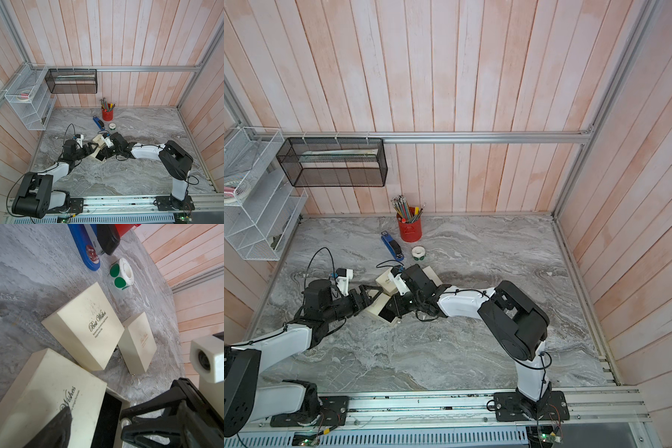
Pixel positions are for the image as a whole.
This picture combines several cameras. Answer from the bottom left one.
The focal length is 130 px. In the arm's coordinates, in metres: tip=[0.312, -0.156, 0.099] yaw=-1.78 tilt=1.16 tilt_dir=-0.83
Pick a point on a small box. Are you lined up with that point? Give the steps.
Small box: at (140, 344)
Going straight down, the gripper lands at: (84, 405)
Error right in the picture ≈ 0.113 m
Error up in the picture ≈ 0.090 m
Picture right, in the arm's axes = (cos(yaw), sin(yaw)) = (cos(-1.78), sin(-1.78)) = (-0.208, -0.978)
Picture up, in the arm's axes = (-sin(yaw), cos(yaw)) = (0.978, -0.208)
Move = error right · picture right + error up · picture up = 0.113 · (-0.208, -0.978) + 0.090 · (0.978, -0.208) = (0.065, -0.129) m
New position = tip + move = (0.312, -0.156) + (0.065, -0.129) = (0.377, -0.285) m
Distance to move = √(0.065² + (-0.129)²) = 0.144 m
Lined up (within 0.02 m)? 0.144 ≥ 0.02, so no
